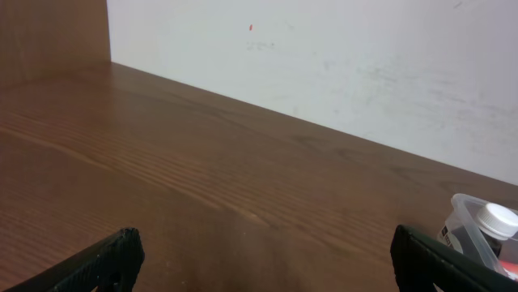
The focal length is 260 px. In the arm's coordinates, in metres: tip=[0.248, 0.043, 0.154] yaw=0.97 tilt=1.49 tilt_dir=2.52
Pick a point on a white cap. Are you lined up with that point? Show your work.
White cap: pixel (497, 219)
Going straight down, the gripper lands: below the image
Offset right in the image ≈ 0.239 m
Offset up in the image ≈ 0.109 m
Image right, in the arm's axes = (cos(yaw), sin(yaw)) = (cos(0.97), sin(0.97)) = (0.565, 0.825)
Image up, in the arm's axes = (-sin(yaw), cos(yaw)) = (-0.825, 0.565)
Move = offset right * image right + offset up * image up = 0.239 * (0.565, 0.825) + 0.109 * (-0.825, 0.565) = (0.045, 0.259) m
New position = tip + move = (0.248, 0.043) + (0.045, 0.259) = (0.293, 0.302) m
Distance to move = sqrt(0.045^2 + 0.259^2) = 0.263 m
Lined up (within 0.02 m)? 0.263 >= 0.02, so no
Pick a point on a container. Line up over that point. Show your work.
Container: pixel (459, 235)
Going straight down, the gripper lands: below the image
Offset right in the image ≈ 0.235 m
Offset up in the image ≈ 0.121 m
Image right, in the arm's axes = (cos(yaw), sin(yaw)) = (cos(0.97), sin(0.97)) = (0.565, 0.825)
Image up, in the arm's axes = (-sin(yaw), cos(yaw)) = (-0.825, 0.565)
Move = offset right * image right + offset up * image up = 0.235 * (0.565, 0.825) + 0.121 * (-0.825, 0.565) = (0.033, 0.262) m
New position = tip + move = (0.248, 0.043) + (0.033, 0.262) = (0.281, 0.305) m
Distance to move = sqrt(0.033^2 + 0.262^2) = 0.264 m
Lined up before moving (within 0.02 m)? 0.264 >= 0.02, so no
